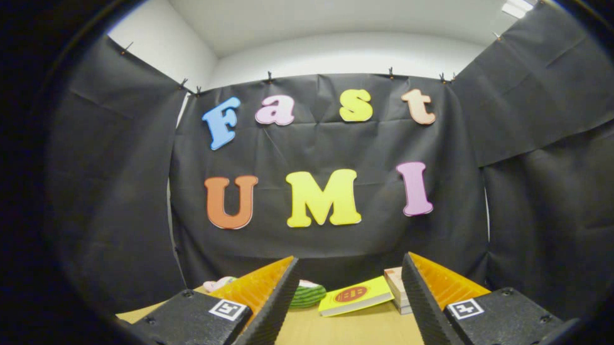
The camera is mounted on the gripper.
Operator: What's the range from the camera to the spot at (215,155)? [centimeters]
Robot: 106.0cm
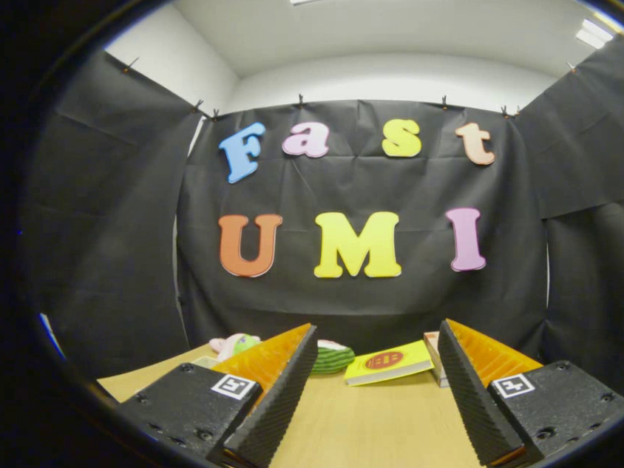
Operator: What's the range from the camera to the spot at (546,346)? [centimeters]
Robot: 51.2cm
